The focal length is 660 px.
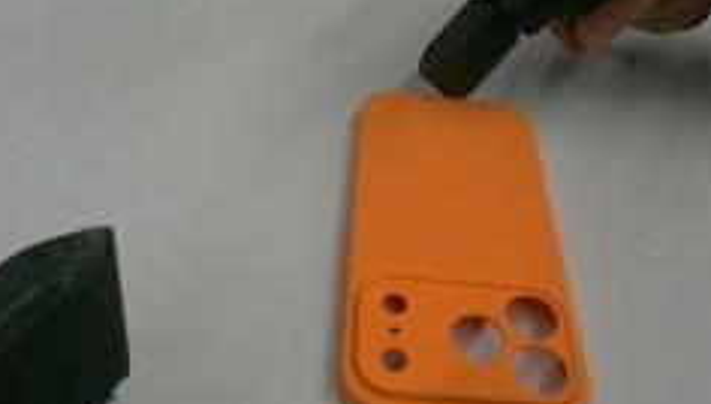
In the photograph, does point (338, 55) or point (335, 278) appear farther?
point (338, 55)

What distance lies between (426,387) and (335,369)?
0.104 feet

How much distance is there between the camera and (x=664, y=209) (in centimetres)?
26.7

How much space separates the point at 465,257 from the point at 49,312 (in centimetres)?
16.8

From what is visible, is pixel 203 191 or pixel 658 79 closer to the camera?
pixel 203 191

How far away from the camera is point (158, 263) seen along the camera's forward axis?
0.224 metres

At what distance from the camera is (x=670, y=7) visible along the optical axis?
0.967ft

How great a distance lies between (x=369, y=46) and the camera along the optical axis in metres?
0.333

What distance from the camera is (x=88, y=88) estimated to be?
288 mm

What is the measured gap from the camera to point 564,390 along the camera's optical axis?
187 mm

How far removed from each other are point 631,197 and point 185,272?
0.182 meters

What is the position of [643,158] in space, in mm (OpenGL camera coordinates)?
(130, 20, -290)

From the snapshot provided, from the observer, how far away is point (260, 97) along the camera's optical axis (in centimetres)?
29.5

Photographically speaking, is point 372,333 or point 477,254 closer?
point 372,333

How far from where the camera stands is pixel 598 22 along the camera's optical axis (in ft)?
0.901

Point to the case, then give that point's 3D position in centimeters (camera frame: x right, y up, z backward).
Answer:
[453, 254], at (3.4, -1.8, -22.2)

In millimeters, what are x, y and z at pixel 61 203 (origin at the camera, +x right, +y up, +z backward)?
(-106, -1, -240)
